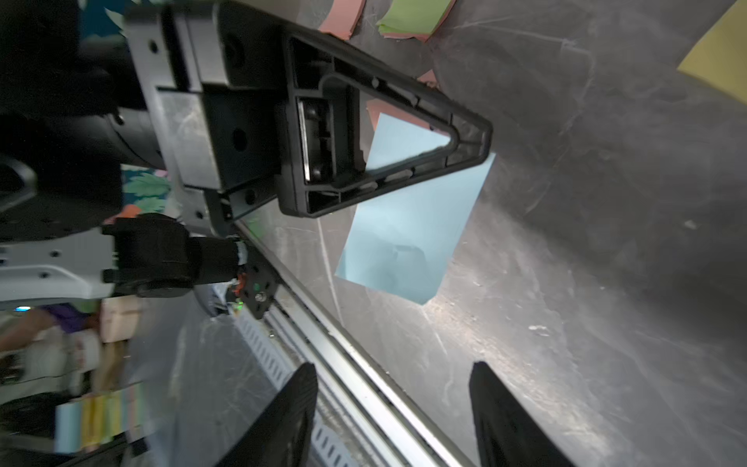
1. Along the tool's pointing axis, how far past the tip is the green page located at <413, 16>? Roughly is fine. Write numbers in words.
two hundred sixty-eight millimetres
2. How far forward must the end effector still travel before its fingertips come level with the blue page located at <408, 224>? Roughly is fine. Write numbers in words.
forty-seven millimetres
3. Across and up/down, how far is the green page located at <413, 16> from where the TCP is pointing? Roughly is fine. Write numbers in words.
twenty-eight millimetres to the right; one hundred forty-nine millimetres up
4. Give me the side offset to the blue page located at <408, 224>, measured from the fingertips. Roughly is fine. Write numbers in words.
eleven millimetres to the right
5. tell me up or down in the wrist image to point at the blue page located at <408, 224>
up
